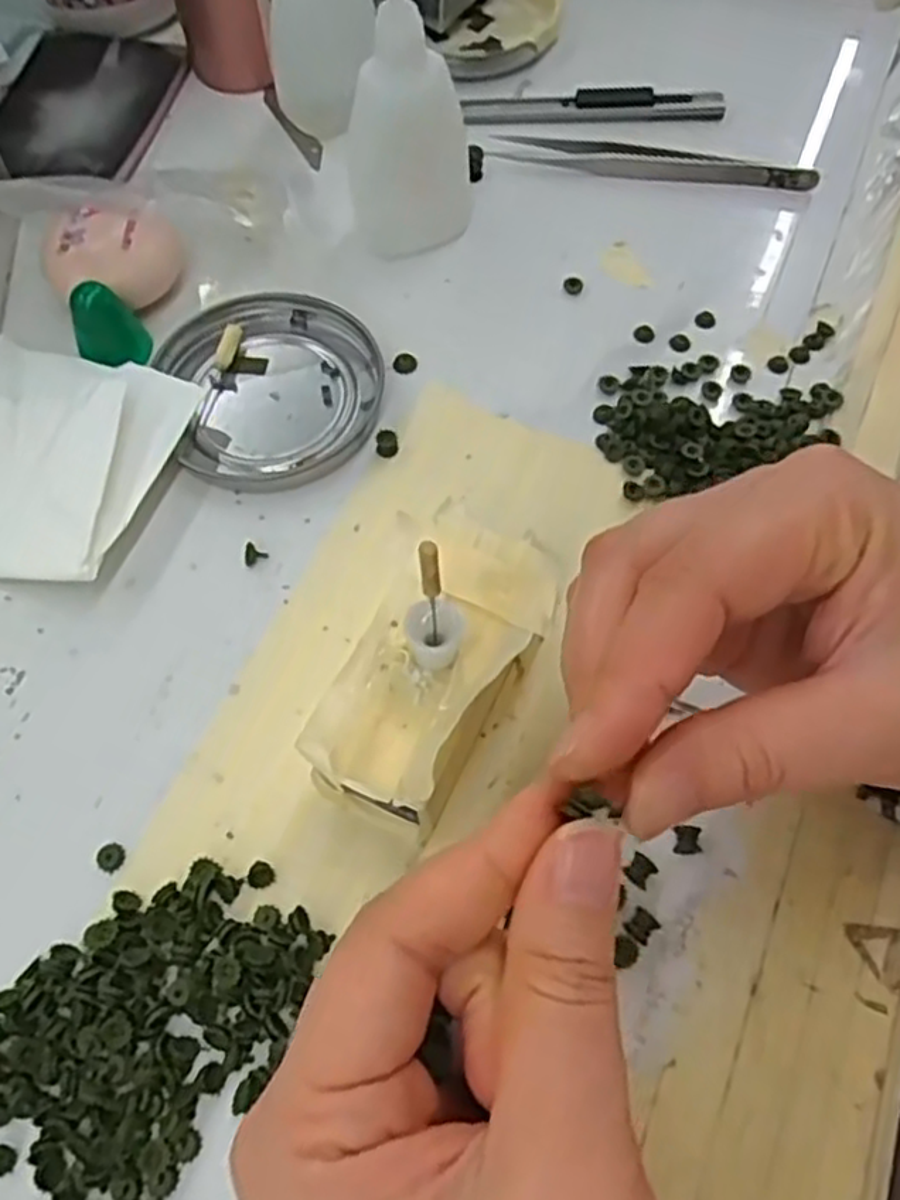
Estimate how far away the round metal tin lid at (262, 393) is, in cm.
30.7
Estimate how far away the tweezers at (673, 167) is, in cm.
35.3
